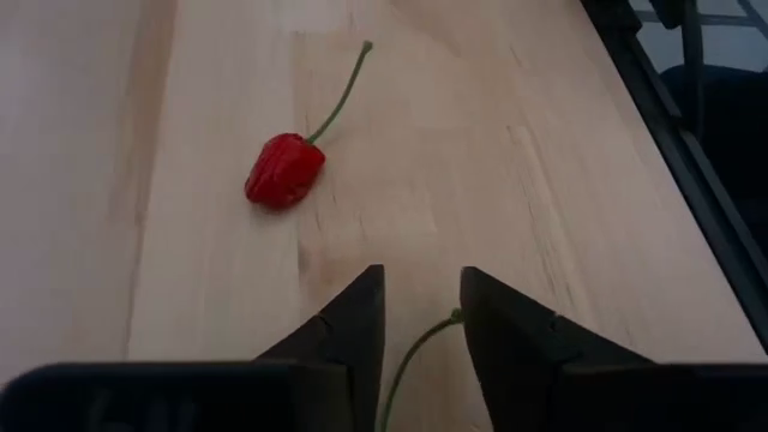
If every pixel's x is replaced by image width minus x, does the thin green stem at (x=406, y=361) then sit to the left or right of the small red pepper at (x=285, y=174)?
=> Left.
A caption banner slides in from one edge of the photo. From which edge, bottom or top, must it come to cover the small red pepper at (x=285, y=174) before the thin green stem at (x=406, y=361)?
=> Top.
For the small red pepper at (x=285, y=174) to have a larger x coordinate than the thin green stem at (x=406, y=361), which way must the x-axis increase across the image: left or right?
=> Left.
Which is safer from a crop that removes the top part of the photo, the thin green stem at (x=406, y=361) or the small red pepper at (x=285, y=174)?
=> The thin green stem.
